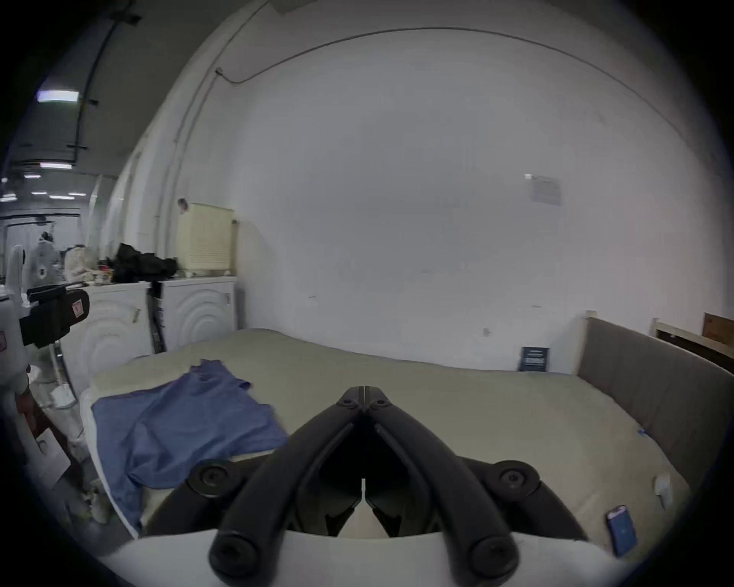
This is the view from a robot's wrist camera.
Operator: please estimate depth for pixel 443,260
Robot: 103.8 centimeters
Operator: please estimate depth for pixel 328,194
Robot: 120.1 centimeters
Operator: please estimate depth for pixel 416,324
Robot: 109.7 centimeters
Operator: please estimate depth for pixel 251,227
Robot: 141.5 centimeters
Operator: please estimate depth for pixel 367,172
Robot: 111.6 centimeters
